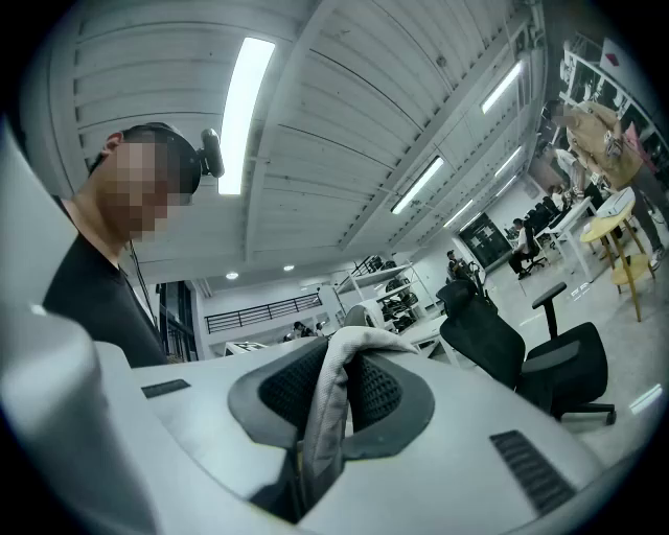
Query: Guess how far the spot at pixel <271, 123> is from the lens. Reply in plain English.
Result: In camera coordinates, the spot at pixel <271, 123> has a depth of 101.7 cm.
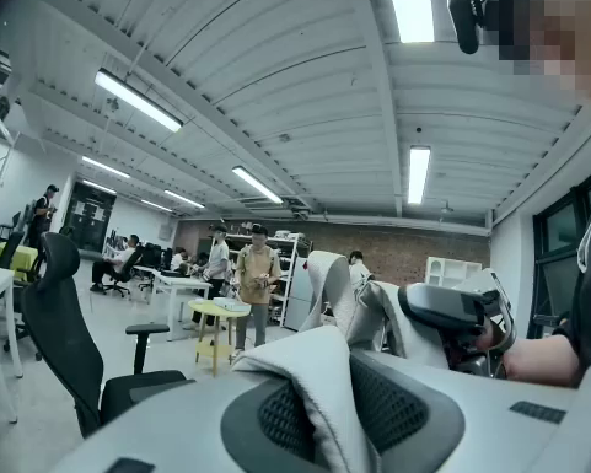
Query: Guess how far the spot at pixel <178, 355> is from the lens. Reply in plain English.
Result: In camera coordinates, the spot at pixel <178, 355> has a depth of 186.7 cm.
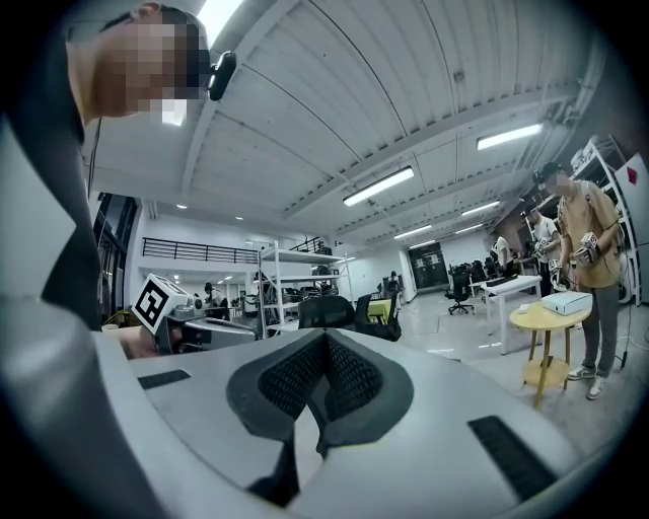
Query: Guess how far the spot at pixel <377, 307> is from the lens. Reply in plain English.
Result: In camera coordinates, the spot at pixel <377, 307> has a depth of 351.7 cm.
